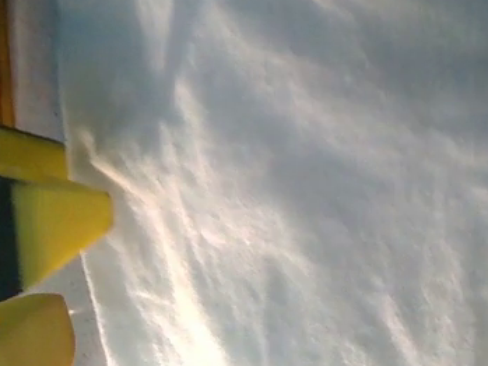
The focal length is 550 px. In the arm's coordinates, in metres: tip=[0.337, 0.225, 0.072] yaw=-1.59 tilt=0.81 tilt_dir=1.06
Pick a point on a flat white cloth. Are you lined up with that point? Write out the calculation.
Flat white cloth: at (421, 129)
Spot straight below the gripper: (482, 235)
Error right in the image ≈ -0.016 m
Error up in the image ≈ 0.026 m
Image right, in the arm's axes = (cos(yaw), sin(yaw)) = (cos(-1.59), sin(-1.59)) = (-0.019, -1.000)
Image up, in the arm's axes = (-sin(yaw), cos(yaw)) = (1.000, -0.019)
Move = error right × image right + error up × image up = -0.016 × (-0.019, -1.000) + 0.026 × (1.000, -0.019) = (0.026, 0.016) m
Goal = tip + move = (0.337, 0.225) + (0.026, 0.016) = (0.363, 0.241) m
Distance to move = √(0.026² + 0.016²) = 0.031 m
Lined up (within 0.02 m)? 0.031 ≥ 0.02, so no
